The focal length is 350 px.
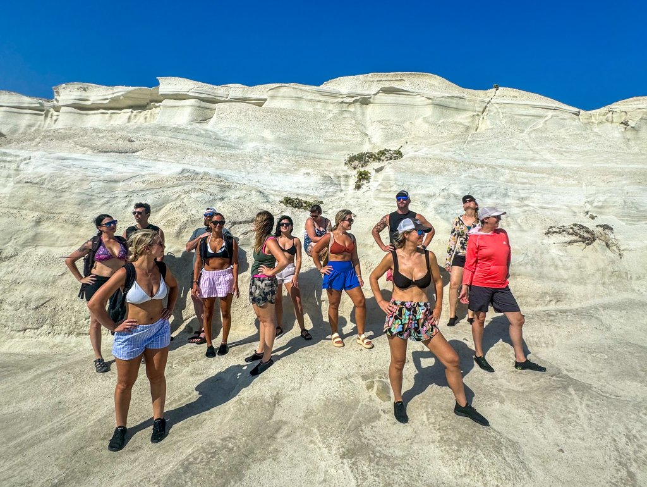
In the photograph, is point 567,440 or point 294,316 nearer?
point 567,440

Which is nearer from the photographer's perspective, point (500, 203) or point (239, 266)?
point (239, 266)

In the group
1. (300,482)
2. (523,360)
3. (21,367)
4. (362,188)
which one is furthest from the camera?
(362,188)

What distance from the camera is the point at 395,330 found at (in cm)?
376

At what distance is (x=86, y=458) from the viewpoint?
3.59 metres

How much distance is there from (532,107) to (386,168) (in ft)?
26.5

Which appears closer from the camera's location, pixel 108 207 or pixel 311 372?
pixel 311 372

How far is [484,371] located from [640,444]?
1626 millimetres

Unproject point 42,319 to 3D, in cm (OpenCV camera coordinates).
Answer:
(-550, 149, 693)

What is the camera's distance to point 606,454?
131 inches

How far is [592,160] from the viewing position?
11.3 meters

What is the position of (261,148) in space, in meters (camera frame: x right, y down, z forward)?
(-2.29, -3.54, 13.21)

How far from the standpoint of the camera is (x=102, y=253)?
5.55 meters

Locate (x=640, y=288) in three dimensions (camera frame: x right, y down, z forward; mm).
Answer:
(6627, 930, 7406)

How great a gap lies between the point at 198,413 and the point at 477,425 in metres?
3.14

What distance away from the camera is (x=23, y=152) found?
905cm

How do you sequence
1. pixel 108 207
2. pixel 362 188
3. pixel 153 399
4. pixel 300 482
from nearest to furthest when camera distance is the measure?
pixel 300 482
pixel 153 399
pixel 108 207
pixel 362 188

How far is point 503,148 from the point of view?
12.5 m

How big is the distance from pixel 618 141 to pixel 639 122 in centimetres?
126

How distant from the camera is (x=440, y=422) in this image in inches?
146

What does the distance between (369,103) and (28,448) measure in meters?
16.1

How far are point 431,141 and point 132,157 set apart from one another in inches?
406

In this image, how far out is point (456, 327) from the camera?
6.08 m
